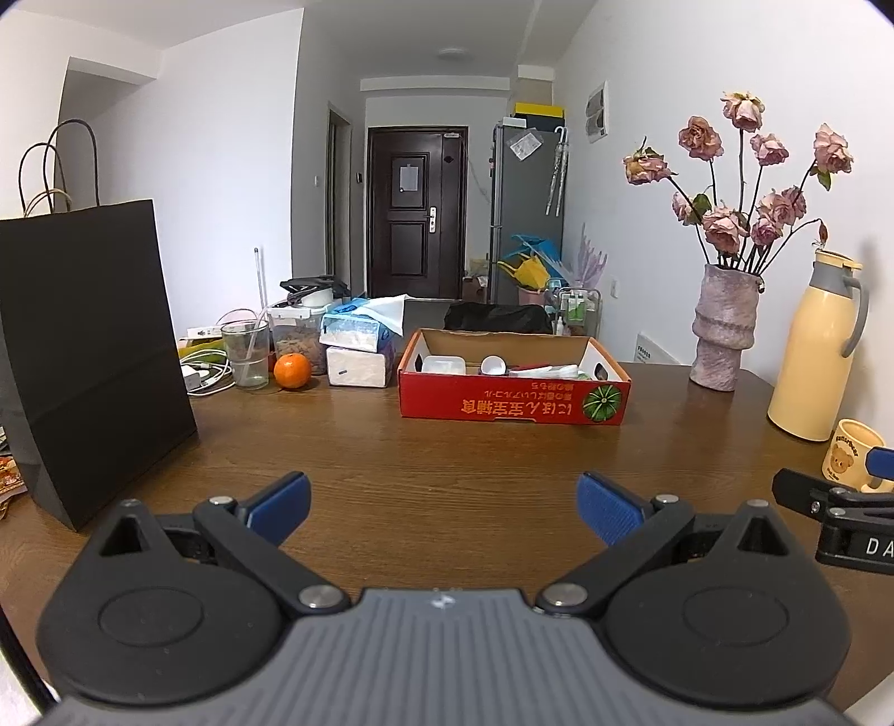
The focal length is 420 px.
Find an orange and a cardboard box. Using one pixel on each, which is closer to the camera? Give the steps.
Orange: pixel (293, 369), depth: about 65.3 cm
Cardboard box: pixel (473, 396), depth: about 57.0 cm
Comparison: 57.0 < 65.3
Answer: cardboard box
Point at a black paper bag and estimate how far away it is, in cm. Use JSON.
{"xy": [94, 404], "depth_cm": 33.1}
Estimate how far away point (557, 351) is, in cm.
77.2
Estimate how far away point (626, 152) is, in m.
1.737
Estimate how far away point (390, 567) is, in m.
0.328
